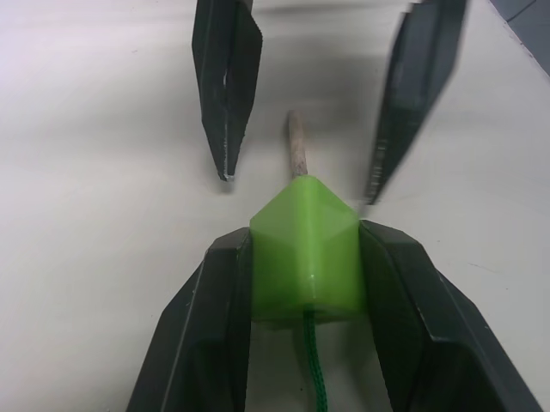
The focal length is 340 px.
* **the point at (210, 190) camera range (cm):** 11.5
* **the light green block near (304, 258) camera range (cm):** 7.7
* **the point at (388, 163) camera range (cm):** 9.8
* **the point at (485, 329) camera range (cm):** 6.0
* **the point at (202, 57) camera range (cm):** 9.9
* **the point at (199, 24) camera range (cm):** 10.0
